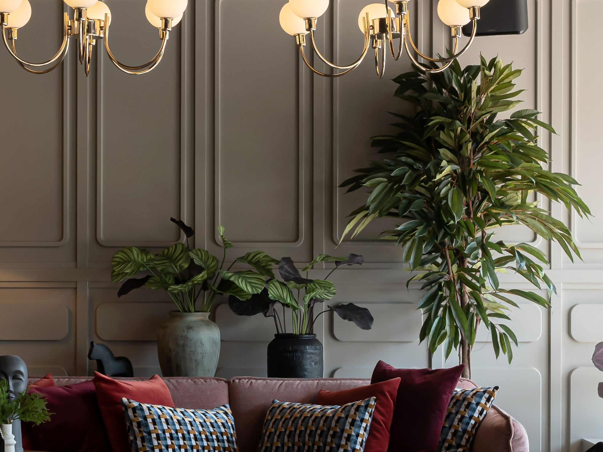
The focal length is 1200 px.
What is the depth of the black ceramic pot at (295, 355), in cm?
569.5
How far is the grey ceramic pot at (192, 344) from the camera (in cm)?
572.7
